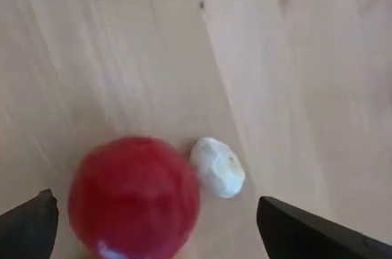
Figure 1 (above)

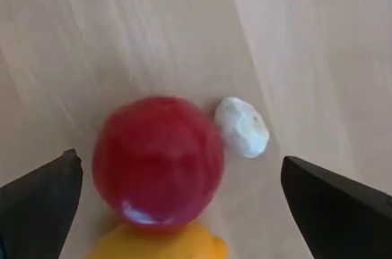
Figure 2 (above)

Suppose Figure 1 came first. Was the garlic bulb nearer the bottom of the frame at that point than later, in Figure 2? yes
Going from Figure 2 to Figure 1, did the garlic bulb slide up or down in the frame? down
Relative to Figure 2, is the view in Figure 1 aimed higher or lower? higher
